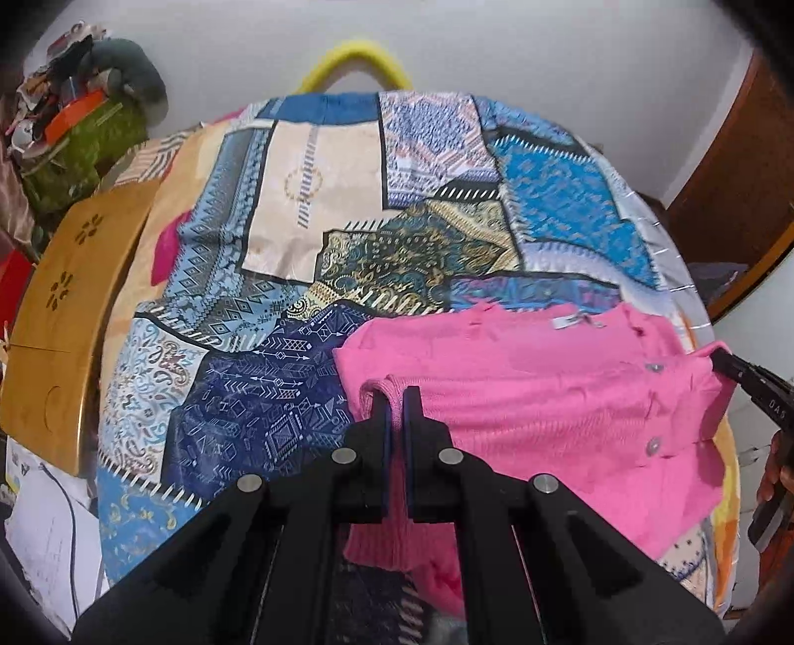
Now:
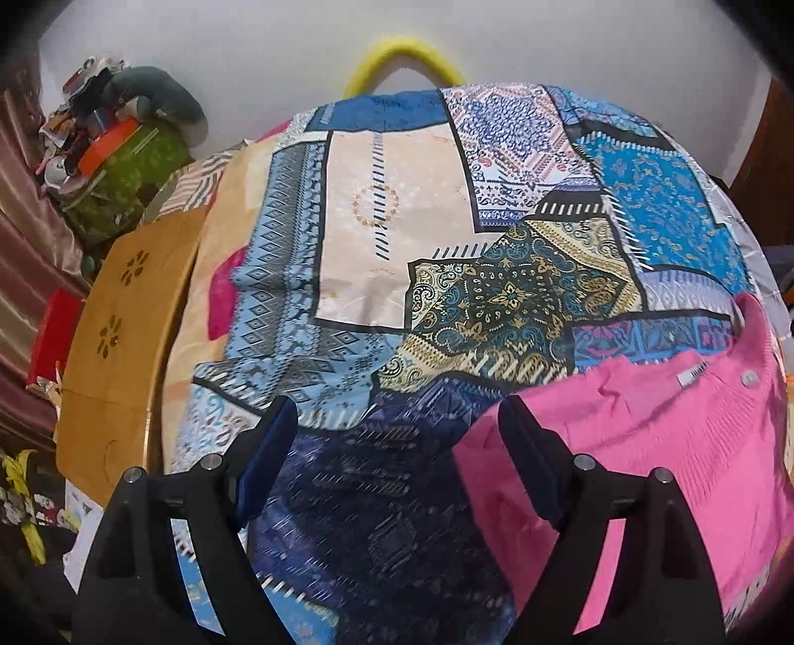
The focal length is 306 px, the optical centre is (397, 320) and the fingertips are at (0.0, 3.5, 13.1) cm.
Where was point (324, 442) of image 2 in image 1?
[236, 360]
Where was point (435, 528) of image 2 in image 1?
[318, 419]
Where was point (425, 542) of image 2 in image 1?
[309, 432]
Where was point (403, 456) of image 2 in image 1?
[298, 366]
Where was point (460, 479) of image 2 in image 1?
[340, 377]
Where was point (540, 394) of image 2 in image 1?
[412, 320]
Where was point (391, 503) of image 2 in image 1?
[286, 405]
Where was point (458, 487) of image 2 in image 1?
[339, 386]
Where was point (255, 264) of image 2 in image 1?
[198, 222]
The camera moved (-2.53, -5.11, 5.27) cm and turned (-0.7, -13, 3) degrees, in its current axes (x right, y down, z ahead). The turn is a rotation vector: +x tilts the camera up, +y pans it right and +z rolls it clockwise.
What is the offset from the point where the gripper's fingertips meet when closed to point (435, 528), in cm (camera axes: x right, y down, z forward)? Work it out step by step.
Match in image 1: (318, 419)
Lens distortion: too large to triangulate
Estimated depth ~ 13.9 cm
Right of the camera ~ 2.1 cm
Down from the camera ~ 11.5 cm
From the fingertips = (right, down, depth) - fingertips = (2.1, 11.5, 13.9) - (0.0, 3.5, 13.1) = (2.1, 8.0, 0.8) cm
Between the fingers? no
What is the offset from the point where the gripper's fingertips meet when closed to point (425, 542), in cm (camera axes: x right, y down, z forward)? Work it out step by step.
Match in image 1: (309, 432)
Lens distortion: too large to triangulate
Estimated depth ~ 13.6 cm
Right of the camera ~ 1.5 cm
Down from the camera ~ 12.3 cm
From the fingertips = (right, down, depth) - fingertips = (1.5, 12.3, 13.6) - (0.0, 3.5, 13.1) = (1.5, 8.8, 0.5) cm
Between the fingers? no
